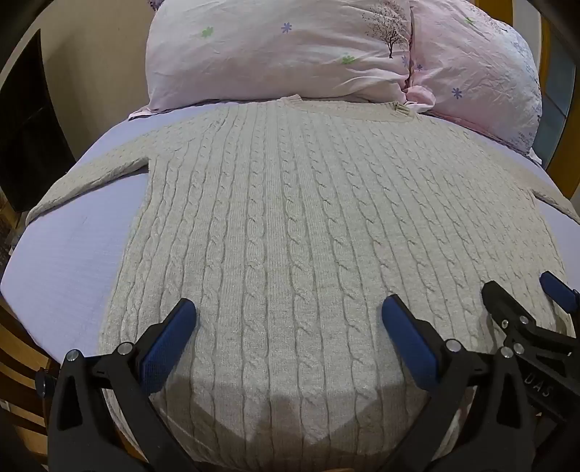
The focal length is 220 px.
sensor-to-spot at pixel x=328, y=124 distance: 26 centimeters
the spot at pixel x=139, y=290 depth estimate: 12 centimeters
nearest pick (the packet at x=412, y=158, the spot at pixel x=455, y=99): no packet visible
